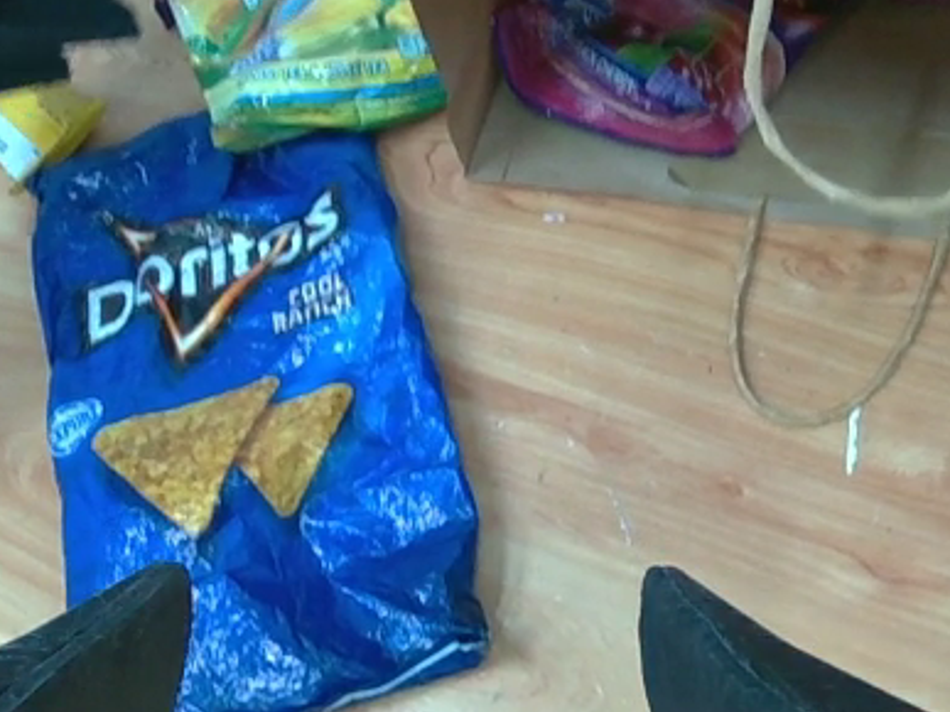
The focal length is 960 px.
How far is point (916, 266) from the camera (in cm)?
37.0
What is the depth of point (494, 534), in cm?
37.2
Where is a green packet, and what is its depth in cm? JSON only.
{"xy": [293, 11], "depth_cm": 44.2}
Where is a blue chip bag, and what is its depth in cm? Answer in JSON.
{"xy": [281, 460], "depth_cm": 36.5}
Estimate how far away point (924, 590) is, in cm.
32.9
